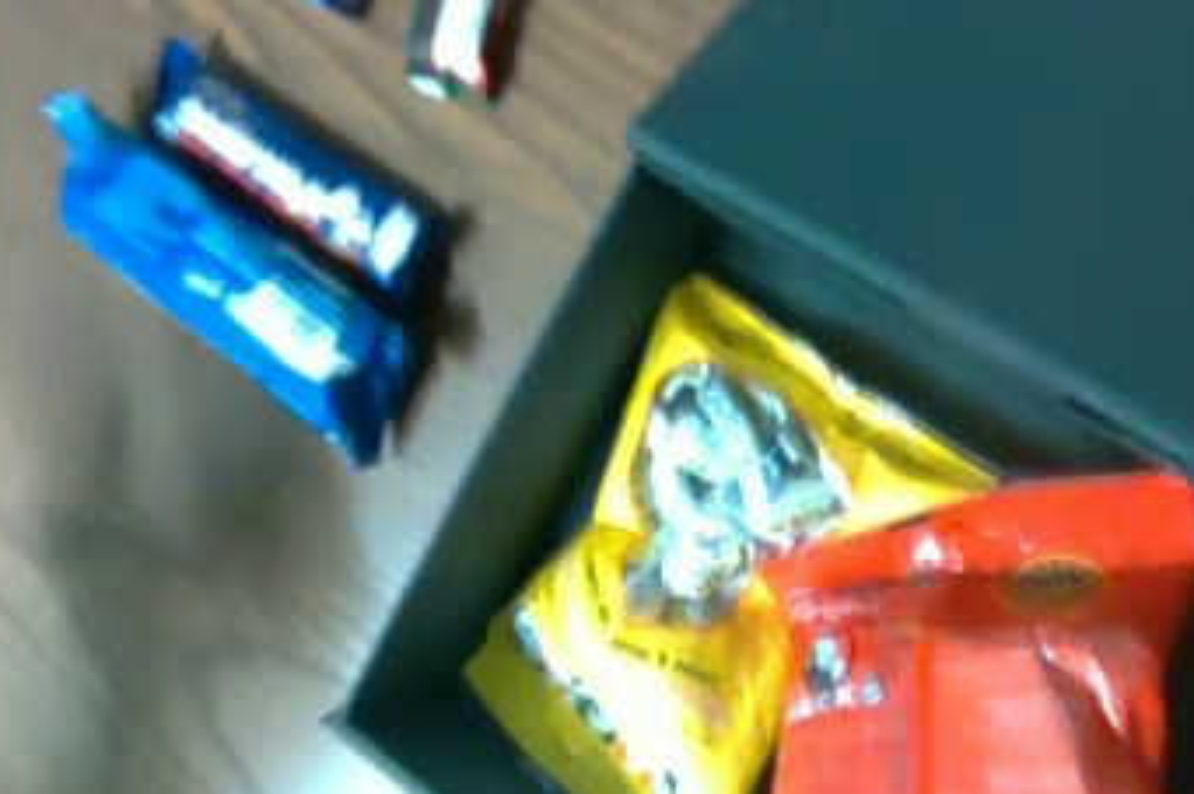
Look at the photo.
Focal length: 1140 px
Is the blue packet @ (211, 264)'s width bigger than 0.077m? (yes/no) no
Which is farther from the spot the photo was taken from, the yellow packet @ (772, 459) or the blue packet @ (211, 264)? blue packet
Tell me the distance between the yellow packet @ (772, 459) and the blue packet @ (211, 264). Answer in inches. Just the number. 8.4
